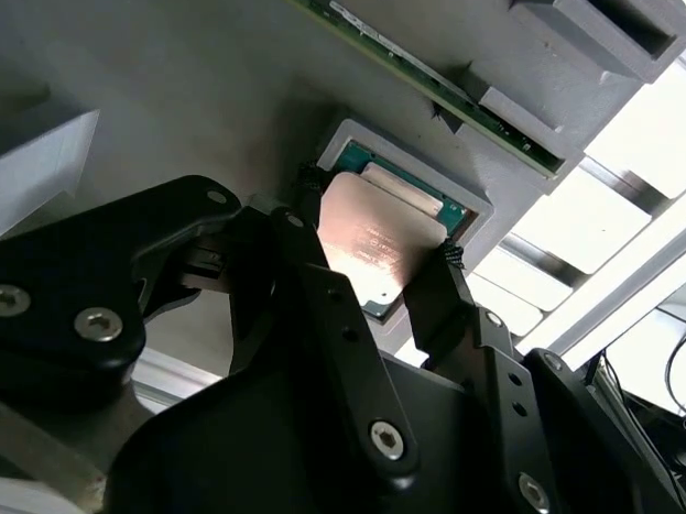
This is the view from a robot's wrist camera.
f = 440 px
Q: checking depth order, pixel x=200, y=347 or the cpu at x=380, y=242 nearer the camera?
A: cpu at x=380, y=242
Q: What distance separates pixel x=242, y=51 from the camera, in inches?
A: 5.0
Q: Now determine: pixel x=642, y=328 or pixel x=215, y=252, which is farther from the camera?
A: pixel x=642, y=328
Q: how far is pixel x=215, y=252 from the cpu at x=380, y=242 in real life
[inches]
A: 2.3
